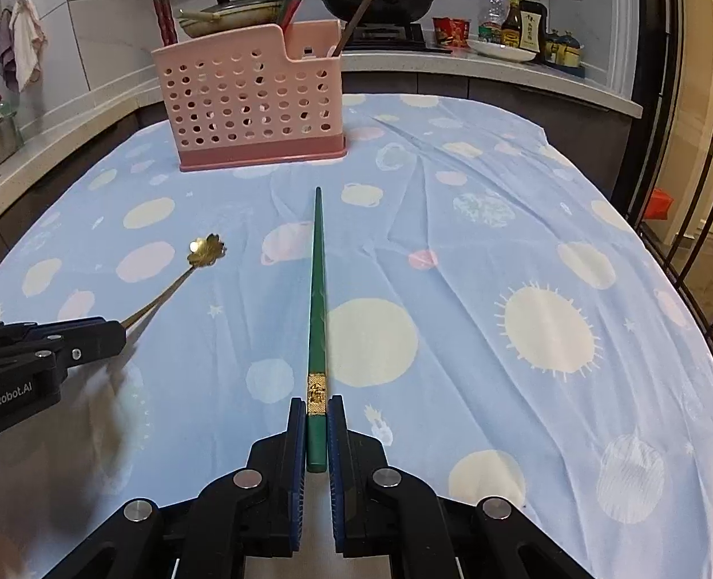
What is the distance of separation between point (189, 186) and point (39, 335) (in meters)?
0.24

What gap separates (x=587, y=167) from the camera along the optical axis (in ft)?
2.64

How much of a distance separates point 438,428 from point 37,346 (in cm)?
16.3

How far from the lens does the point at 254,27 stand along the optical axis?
0.24 meters

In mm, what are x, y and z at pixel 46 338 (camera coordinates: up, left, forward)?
(-17, 127, 104)

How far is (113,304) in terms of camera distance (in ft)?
0.65

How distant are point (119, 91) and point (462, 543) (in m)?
1.16

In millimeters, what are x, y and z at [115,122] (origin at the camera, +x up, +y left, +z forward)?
(402, 532, 610)

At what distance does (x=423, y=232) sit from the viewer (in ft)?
0.80

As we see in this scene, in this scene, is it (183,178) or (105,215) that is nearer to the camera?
(105,215)

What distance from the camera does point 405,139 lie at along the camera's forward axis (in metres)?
0.38

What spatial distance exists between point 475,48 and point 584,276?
2.862ft

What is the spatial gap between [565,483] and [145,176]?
0.47 m

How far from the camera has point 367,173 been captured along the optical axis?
12.30 inches

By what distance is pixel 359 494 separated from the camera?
7.0 centimetres

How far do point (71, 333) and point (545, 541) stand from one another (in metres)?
0.18

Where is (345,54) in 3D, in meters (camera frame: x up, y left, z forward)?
(0.512, 0.009, 0.650)

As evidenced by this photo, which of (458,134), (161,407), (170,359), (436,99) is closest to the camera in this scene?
(161,407)

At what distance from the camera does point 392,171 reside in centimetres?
31.4

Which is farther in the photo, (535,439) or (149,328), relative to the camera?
(149,328)

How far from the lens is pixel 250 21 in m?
0.75

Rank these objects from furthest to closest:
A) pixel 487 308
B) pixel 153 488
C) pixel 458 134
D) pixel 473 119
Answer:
1. pixel 473 119
2. pixel 458 134
3. pixel 487 308
4. pixel 153 488

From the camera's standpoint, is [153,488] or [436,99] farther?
[436,99]
